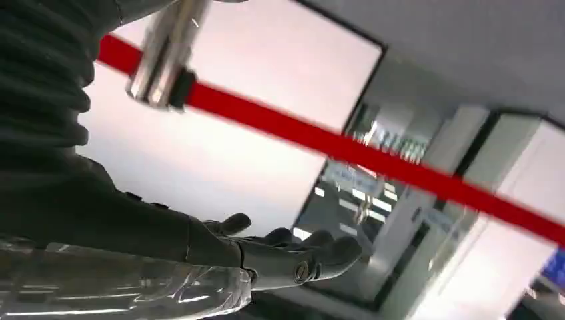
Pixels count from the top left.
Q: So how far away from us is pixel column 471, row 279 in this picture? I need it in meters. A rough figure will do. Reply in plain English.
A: The z-distance from the camera to pixel column 471, row 279 is 2.3 m.
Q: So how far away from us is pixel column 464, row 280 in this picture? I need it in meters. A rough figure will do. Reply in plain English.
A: The z-distance from the camera to pixel column 464, row 280 is 2.3 m.
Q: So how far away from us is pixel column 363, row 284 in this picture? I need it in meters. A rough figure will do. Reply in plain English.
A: The z-distance from the camera to pixel column 363, row 284 is 2.9 m.
